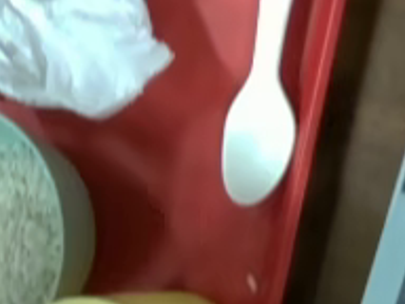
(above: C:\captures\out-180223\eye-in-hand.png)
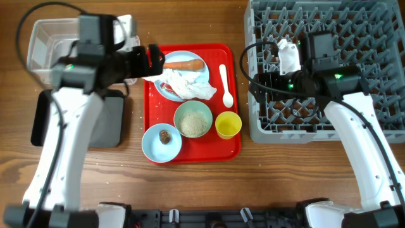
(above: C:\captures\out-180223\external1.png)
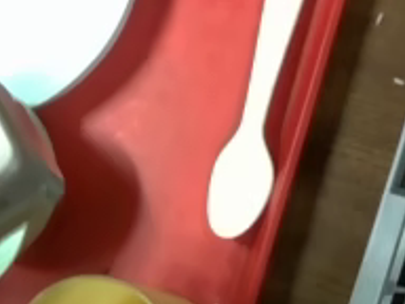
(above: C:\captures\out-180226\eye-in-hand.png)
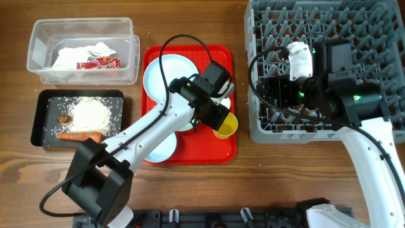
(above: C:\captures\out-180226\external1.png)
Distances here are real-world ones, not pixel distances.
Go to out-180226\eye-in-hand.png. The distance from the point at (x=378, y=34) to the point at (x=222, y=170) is 4.2 inches.
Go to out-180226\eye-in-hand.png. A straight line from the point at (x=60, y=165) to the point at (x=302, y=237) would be 5.7 inches long.
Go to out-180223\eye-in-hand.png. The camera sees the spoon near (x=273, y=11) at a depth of 11.6 inches.
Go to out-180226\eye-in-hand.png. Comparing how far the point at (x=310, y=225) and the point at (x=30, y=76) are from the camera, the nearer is the point at (x=310, y=225).
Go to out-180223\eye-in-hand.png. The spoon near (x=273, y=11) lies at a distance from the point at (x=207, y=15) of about 1.4 inches.
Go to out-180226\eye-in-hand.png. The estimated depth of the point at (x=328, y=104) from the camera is 13.7 inches.
